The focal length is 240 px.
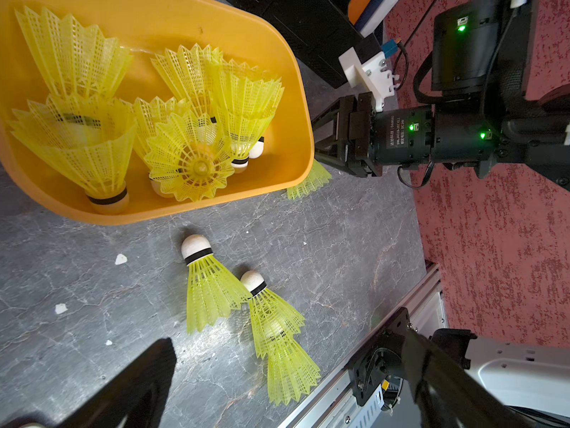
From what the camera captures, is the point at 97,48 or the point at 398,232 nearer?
the point at 97,48

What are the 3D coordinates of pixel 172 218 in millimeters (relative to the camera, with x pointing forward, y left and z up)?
(242, 112, -5)

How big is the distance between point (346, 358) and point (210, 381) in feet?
0.753

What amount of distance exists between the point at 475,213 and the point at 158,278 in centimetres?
65.9

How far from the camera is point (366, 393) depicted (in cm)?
39.1

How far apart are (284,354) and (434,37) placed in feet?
1.092

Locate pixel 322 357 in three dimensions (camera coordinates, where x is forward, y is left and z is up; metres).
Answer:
(0.354, -0.055, -0.198)

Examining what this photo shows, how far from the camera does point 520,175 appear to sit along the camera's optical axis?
19.17 inches

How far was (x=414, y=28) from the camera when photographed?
574 millimetres

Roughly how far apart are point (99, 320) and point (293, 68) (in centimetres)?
29.6

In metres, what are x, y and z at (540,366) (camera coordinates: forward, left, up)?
(0.262, -0.285, -0.159)

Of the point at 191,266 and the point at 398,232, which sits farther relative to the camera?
the point at 398,232

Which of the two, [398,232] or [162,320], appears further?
[398,232]

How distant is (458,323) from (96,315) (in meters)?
0.780

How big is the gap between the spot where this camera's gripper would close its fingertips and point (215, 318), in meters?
0.127

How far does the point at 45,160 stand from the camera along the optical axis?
14.6cm

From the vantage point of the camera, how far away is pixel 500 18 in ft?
0.601

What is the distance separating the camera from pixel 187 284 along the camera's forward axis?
227 millimetres

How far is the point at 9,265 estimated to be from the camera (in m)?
0.172

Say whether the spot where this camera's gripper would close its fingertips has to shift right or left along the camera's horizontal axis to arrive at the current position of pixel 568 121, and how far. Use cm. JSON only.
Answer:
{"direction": "right", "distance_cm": 20.1}

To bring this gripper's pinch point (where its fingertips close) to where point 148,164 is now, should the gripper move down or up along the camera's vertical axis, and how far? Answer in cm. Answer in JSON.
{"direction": "up", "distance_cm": 8.4}

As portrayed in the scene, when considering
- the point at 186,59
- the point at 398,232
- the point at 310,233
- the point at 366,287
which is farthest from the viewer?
the point at 398,232

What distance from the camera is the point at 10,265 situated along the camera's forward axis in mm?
172

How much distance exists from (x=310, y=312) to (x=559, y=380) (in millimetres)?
270

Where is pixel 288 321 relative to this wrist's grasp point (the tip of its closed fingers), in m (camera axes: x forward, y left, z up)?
(0.162, -0.002, -0.058)

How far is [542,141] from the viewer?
0.175 m

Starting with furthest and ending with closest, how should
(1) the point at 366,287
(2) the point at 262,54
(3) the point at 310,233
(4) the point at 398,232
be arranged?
1. (4) the point at 398,232
2. (1) the point at 366,287
3. (3) the point at 310,233
4. (2) the point at 262,54
